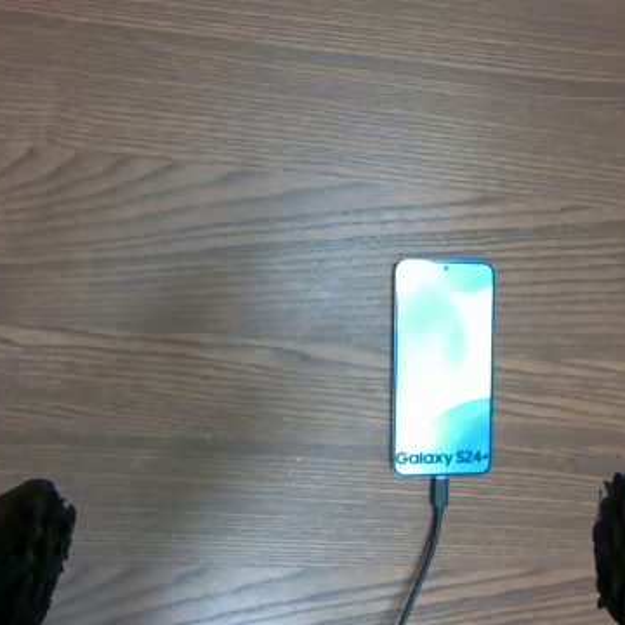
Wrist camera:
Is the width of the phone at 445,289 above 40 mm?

yes

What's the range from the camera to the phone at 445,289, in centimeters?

41.5 cm

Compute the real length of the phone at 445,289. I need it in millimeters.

157 mm

